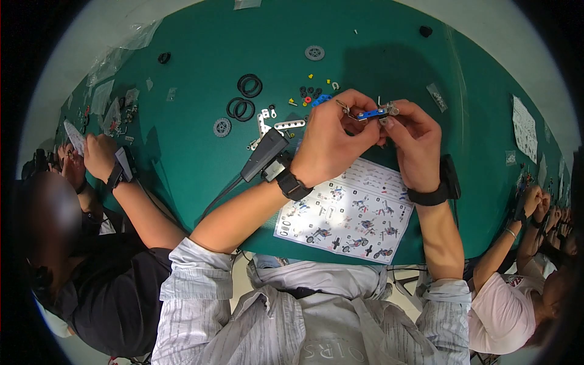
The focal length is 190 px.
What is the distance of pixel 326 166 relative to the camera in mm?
211

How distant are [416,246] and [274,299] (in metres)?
0.299

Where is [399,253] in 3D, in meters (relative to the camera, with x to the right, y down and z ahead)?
(0.186, 0.114, 0.315)

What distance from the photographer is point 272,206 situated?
248 mm

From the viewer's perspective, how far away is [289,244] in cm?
33.2

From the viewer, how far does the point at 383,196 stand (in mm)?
300

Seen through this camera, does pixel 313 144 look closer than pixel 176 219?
Yes

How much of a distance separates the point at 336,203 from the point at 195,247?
23.6cm

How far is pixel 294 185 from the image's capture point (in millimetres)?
222

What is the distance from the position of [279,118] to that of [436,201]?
0.275 m

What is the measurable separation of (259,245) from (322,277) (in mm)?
169

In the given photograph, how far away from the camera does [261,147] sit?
21.4 centimetres

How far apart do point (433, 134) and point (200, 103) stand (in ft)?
1.283

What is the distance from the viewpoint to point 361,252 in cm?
32.0

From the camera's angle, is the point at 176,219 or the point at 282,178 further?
the point at 176,219

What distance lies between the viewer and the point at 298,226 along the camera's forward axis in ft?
1.037

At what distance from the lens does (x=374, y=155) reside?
0.287 m

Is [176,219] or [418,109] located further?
[176,219]

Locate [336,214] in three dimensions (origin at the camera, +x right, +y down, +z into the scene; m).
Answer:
(0.055, 0.034, 0.306)

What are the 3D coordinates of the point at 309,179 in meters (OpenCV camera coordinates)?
(0.007, -0.018, 0.224)

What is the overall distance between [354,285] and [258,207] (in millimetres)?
320
